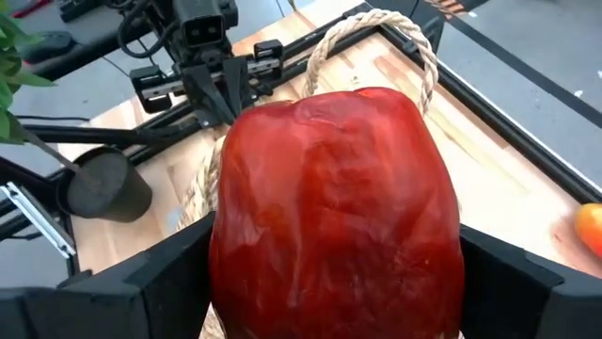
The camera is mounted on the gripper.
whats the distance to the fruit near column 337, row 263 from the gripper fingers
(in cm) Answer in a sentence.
The fruit near column 337, row 263 sits 4.0 centimeters from the gripper's fingertips.
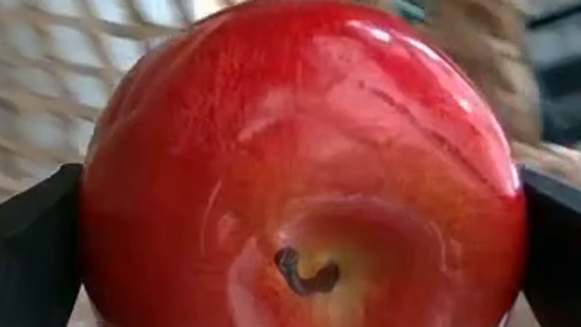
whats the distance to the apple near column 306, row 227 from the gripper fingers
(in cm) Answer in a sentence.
The apple near column 306, row 227 sits 2.7 centimeters from the gripper's fingertips.
